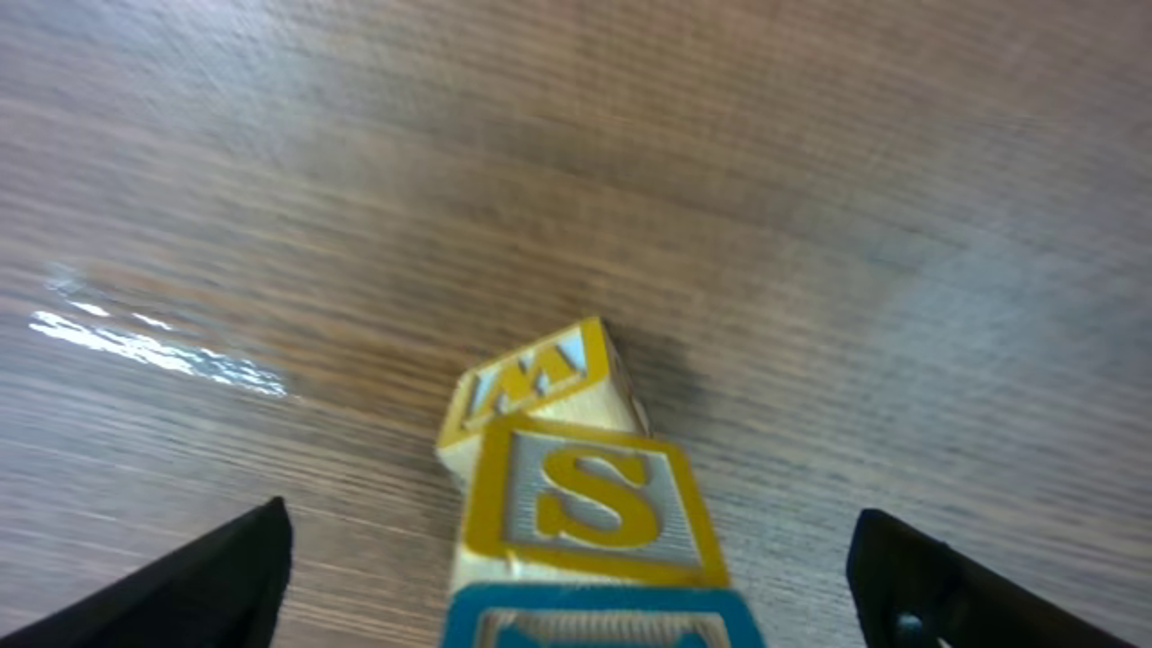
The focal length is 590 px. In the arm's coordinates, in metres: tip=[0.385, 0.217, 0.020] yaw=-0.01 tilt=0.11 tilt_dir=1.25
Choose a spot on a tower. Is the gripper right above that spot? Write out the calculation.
Tower: pixel (580, 504)
Going straight down, the gripper lands at: (566, 443)
Error right in the image ~ 0.001 m
Error up in the image ~ 0.020 m (as if seen from straight overhead; perspective puts the point's pixel below the landing spot)
Image right, in the arm's axes = (cos(yaw), sin(yaw)) = (cos(-0.01), sin(-0.01)) = (1.000, -0.010)
Image up, in the arm's axes = (-sin(yaw), cos(yaw)) = (0.010, 1.000)
Move = error right * image right + error up * image up = 0.001 * (1.000, -0.010) + 0.020 * (0.010, 1.000) = (0.001, 0.020) m
Goal = tip + move = (0.385, 0.217) + (0.001, 0.020) = (0.386, 0.237) m
Length of the move = sqrt(0.001**2 + 0.020**2) = 0.02002 m
Lined up (within 0.02 m)? 0.02002 >= 0.02, so no
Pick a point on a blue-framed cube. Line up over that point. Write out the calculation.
Blue-framed cube: pixel (594, 620)
Going straight down, the gripper lands at: (566, 443)
Error right in the image ~ 0.001 m
Error up in the image ~ 0.017 m (as if seen from straight overhead; perspective puts the point's pixel below the landing spot)
Image right, in the arm's axes = (cos(yaw), sin(yaw)) = (cos(-0.01), sin(-0.01)) = (1.000, -0.010)
Image up, in the arm's axes = (-sin(yaw), cos(yaw)) = (0.010, 1.000)
Move = error right * image right + error up * image up = 0.001 * (1.000, -0.010) + 0.017 * (0.010, 1.000) = (0.001, 0.017) m
Goal = tip + move = (0.385, 0.217) + (0.001, 0.017) = (0.386, 0.234) m
Length of the move = sqrt(0.001**2 + 0.017**2) = 0.017 m
Already lined up (within 0.02 m)? 0.017 < 0.02, so yes
